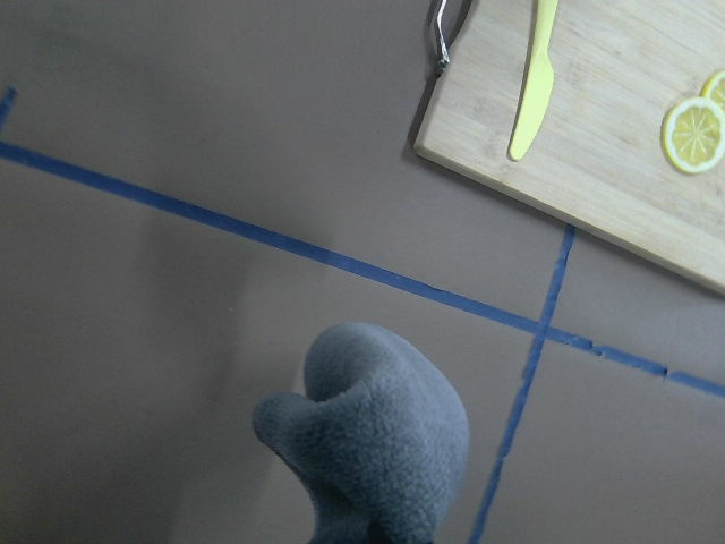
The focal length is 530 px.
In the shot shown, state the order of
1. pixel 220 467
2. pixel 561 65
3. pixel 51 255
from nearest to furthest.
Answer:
pixel 51 255 < pixel 220 467 < pixel 561 65

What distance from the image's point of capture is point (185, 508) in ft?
1.160

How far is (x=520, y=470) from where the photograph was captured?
16.37 inches

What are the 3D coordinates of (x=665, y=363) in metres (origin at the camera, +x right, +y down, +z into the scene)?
(0.257, 0.075, 0.448)

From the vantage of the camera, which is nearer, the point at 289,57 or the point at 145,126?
the point at 145,126

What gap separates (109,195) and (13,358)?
0.383 feet

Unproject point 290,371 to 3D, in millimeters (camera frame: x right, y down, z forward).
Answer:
(-50, 67, 367)

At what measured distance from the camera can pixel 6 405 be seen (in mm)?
325

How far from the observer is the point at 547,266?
41.5 centimetres

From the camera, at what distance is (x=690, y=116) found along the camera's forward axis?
16.61 inches

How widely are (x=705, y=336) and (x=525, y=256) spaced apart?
0.626 feet

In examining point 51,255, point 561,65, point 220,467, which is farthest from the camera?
point 561,65

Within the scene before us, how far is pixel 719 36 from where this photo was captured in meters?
0.433

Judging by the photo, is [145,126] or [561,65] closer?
[145,126]

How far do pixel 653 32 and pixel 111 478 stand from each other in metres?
0.516

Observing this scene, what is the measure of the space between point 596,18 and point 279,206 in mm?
283

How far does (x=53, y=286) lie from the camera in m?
0.328

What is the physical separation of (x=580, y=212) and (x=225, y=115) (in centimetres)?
27.0

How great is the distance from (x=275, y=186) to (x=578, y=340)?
0.267 meters

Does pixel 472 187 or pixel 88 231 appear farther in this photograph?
pixel 472 187

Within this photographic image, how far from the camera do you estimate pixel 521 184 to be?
391 millimetres

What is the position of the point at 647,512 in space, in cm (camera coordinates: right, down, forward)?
(24.3, 20.3, 44.8)

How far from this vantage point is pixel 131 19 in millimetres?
334
